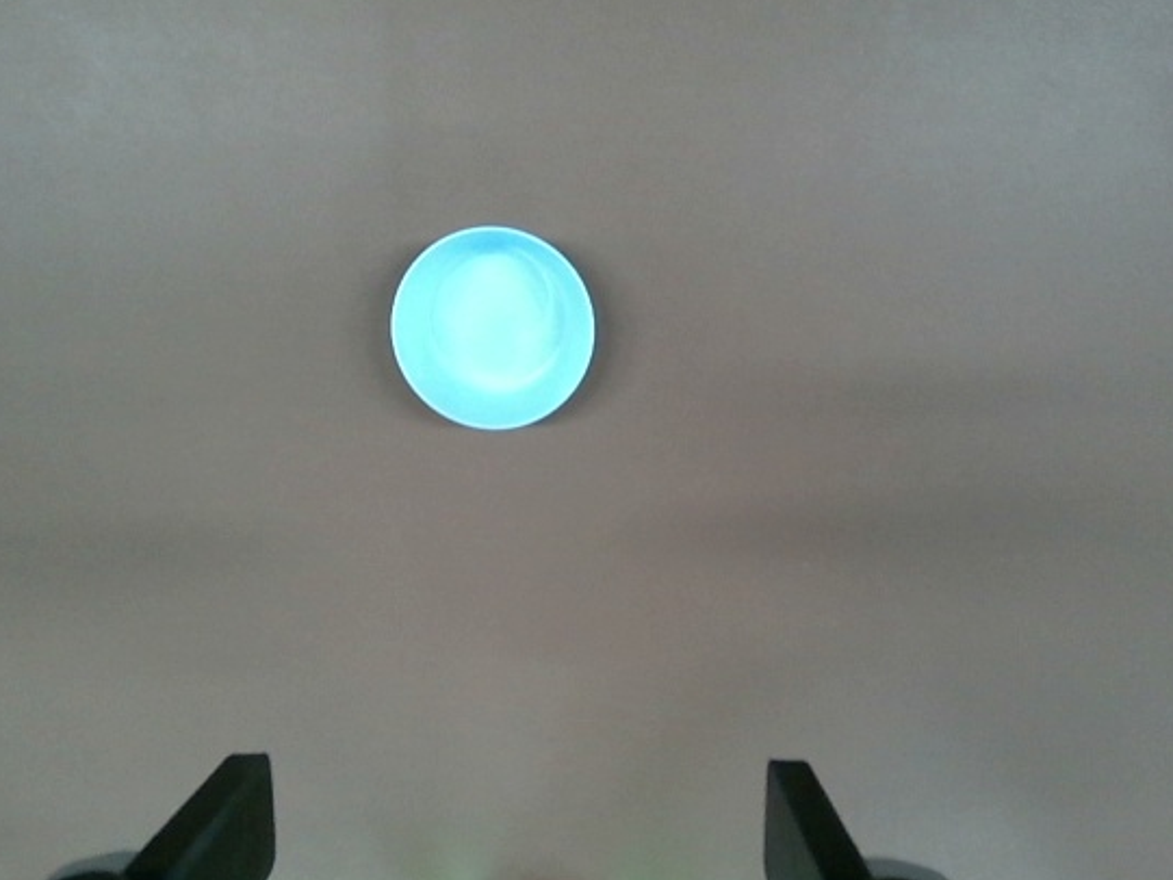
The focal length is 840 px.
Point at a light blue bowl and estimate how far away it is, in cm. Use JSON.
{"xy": [493, 328], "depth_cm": 53.6}
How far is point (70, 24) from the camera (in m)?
0.473
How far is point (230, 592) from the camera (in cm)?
58.6
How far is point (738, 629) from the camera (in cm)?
60.9
